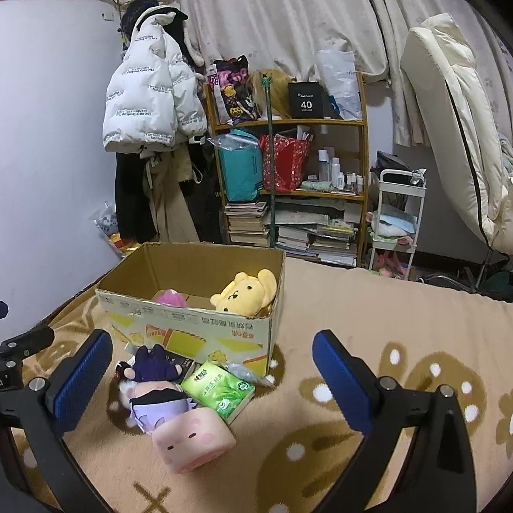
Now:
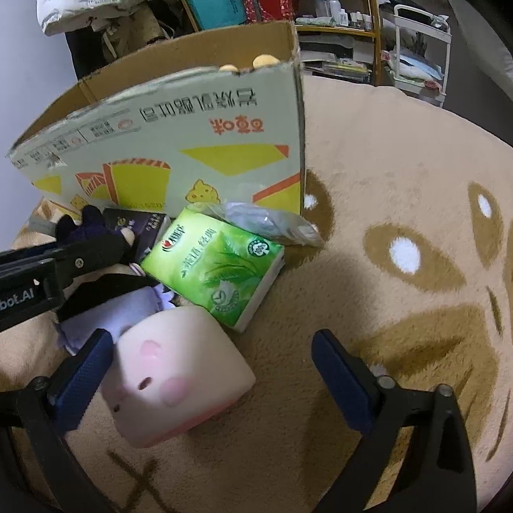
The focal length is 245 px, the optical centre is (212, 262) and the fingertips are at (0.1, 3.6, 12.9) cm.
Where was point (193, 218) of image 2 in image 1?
[212, 367]
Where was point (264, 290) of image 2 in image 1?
[242, 405]
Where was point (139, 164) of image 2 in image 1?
[190, 335]
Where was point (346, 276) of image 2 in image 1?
[286, 402]
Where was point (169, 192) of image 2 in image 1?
[200, 351]
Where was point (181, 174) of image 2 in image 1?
[211, 346]
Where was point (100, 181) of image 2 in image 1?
[161, 334]
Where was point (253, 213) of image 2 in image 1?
[242, 370]
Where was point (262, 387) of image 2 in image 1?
[237, 450]
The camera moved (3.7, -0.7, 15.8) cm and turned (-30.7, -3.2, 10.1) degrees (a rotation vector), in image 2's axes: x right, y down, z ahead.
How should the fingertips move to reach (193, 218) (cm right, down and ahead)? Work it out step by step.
Same point in image 1: (212, 367)
Lens distortion: small
Without the rotation = (212, 367) rotated by (30.7, 3.2, -10.1) degrees = (231, 228)
Shift in x = 231 - 193 = 38 px
Pixels from centre = 231 - 212 = 19 px
Depth = (focal length · move right - pixels from centre · move ahead) / shift = (245 · 3.7 - 19 · 15.8) / 38 = (906.5 - 300.2) / 38 = 606.3 / 38 = 16.0 cm
Right of the camera = (x - centre x) · depth / focal length = (193 - 212) · 16.0 / 245 = -1.2 cm
Down from the camera = (y - centre y) · depth / focal length = (218 - 262) · 16.0 / 245 = -2.9 cm
Offset = (right, down, depth) - fingertips = (-1.2, -2.9, 16.0) - (0.1, 3.6, 12.9) = (-1.3, -6.5, 3.1) cm
Between the fingers? no
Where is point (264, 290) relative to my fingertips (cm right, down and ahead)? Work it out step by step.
Same point in image 1: (242, 405)
Lens distortion: too large to triangulate
Estimated depth ≈ 13.9 cm
Right of the camera = (x - centre x) · depth / focal length = (264 - 212) · 13.9 / 245 = 3.0 cm
Down from the camera = (y - centre y) · depth / focal length = (290 - 262) · 13.9 / 245 = 1.6 cm
Offset = (right, down, depth) - fingertips = (3.0, 1.6, 13.9) - (0.1, 3.6, 12.9) = (2.9, -2.0, 1.0) cm
Between the fingers? maybe
